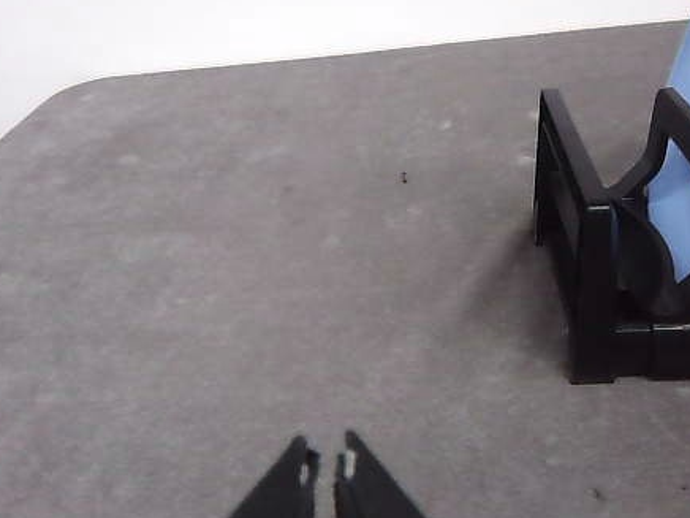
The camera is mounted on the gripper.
[request] Assess if pixel (394,385) is at a larger distance from the camera than pixel (68,113). Return a boolean.
[reply] false
[request] Please tell me the depth of pixel (62,412) as seen from the camera. Measure in centimeters. Reply in plain English.
[reply] The camera is separated from pixel (62,412) by 31.0 cm.
[request] Pixel (214,338): more than 20 cm from the lens or not? Return a boolean.
[reply] true
